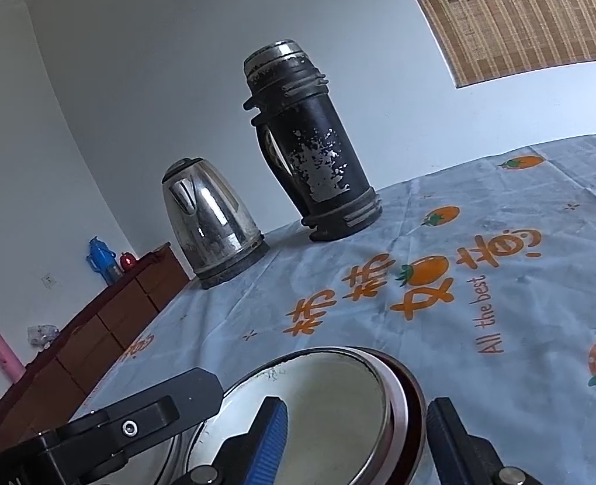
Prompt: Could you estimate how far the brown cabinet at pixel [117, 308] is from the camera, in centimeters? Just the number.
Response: 207

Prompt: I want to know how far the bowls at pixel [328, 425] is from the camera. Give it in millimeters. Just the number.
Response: 154

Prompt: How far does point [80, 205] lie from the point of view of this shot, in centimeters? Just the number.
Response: 248

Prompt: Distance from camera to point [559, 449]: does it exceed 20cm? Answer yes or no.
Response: No

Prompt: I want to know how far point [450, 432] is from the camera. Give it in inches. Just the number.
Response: 3

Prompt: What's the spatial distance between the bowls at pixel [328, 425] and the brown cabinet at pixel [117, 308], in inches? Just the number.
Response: 89

